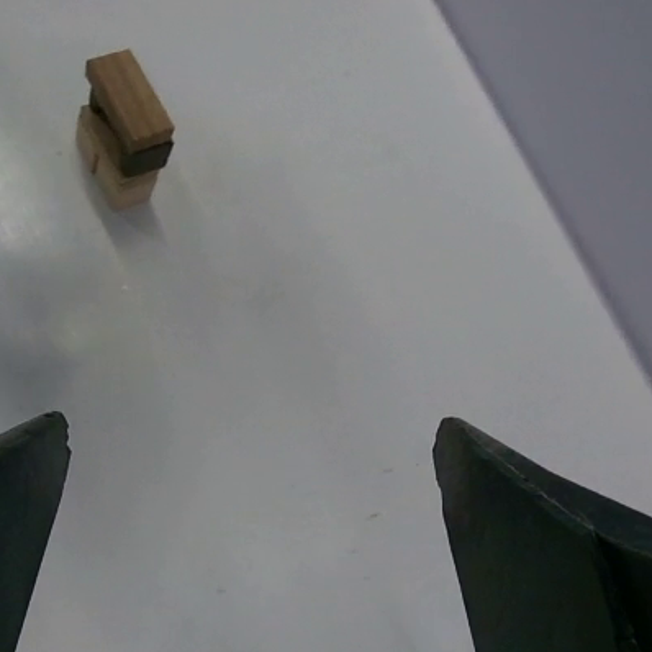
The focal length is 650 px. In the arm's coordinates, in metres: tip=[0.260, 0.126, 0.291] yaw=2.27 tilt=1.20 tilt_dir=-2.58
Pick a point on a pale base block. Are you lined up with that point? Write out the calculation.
Pale base block: pixel (113, 182)
Spot straight below the gripper: (120, 504)
Offset right in the picture: about -0.023 m
Offset up in the picture: about 0.209 m
Picture right, in the arm's axes = (cos(yaw), sin(yaw)) = (cos(2.27), sin(2.27)) = (-0.644, 0.765)
Picture up, in the arm's axes = (-sin(yaw), cos(yaw)) = (-0.765, -0.644)
Move = offset right * picture right + offset up * picture up = -0.023 * (-0.644, 0.765) + 0.209 * (-0.765, -0.644) = (-0.145, -0.152) m
Goal = tip + move = (0.260, 0.126) + (-0.145, -0.152) = (0.115, -0.026) m
Length of the move = sqrt((-0.145)^2 + (-0.152)^2) = 0.210 m
Lined up (within 0.02 m)? 0.210 >= 0.02, so no
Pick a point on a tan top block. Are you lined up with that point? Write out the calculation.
Tan top block: pixel (130, 95)
Spot straight below the gripper: (120, 504)
Offset right in the picture: about -0.020 m
Offset up in the picture: about 0.235 m
Picture right, in the arm's axes = (cos(yaw), sin(yaw)) = (cos(2.27), sin(2.27)) = (-0.644, 0.765)
Picture up, in the arm's axes = (-sin(yaw), cos(yaw)) = (-0.765, -0.644)
Move = offset right * picture right + offset up * picture up = -0.020 * (-0.644, 0.765) + 0.235 * (-0.765, -0.644) = (-0.167, -0.167) m
Goal = tip + move = (0.260, 0.126) + (-0.167, -0.167) = (0.093, -0.041) m
Length of the move = sqrt((-0.167)^2 + (-0.167)^2) = 0.236 m
Lined up (within 0.02 m)? 0.236 >= 0.02, so no
